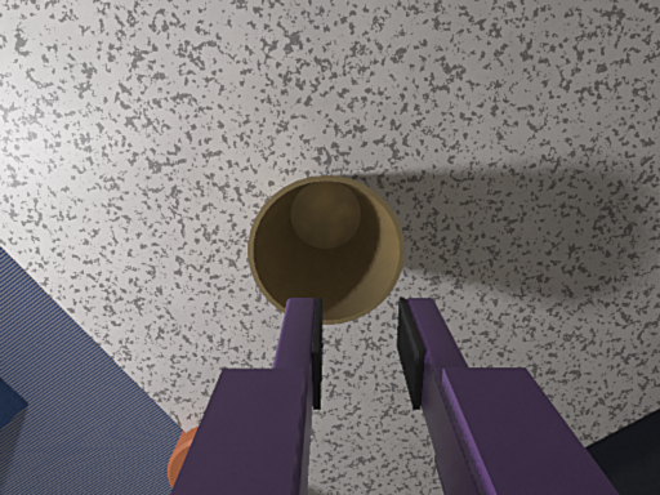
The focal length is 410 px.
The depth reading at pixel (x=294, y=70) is 0.301 m.
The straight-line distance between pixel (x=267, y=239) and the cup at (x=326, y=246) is 0.084 m.
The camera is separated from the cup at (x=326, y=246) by 0.337 m.
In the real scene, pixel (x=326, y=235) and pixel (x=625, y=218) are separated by 0.245 m, point to point.
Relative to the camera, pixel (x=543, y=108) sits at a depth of 0.311 m.
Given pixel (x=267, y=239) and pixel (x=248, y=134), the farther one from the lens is pixel (x=248, y=134).
